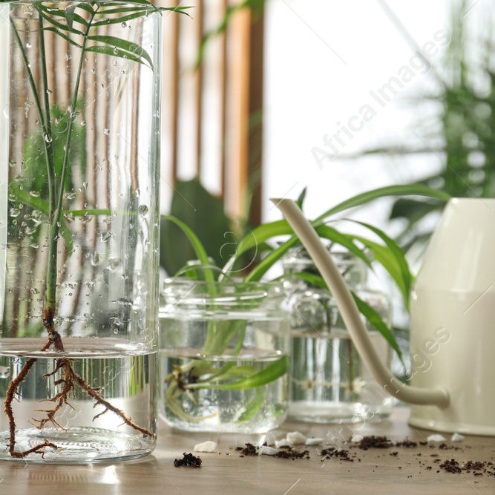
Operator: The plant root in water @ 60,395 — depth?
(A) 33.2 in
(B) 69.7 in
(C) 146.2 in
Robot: A
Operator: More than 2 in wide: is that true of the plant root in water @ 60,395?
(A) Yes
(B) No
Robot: A
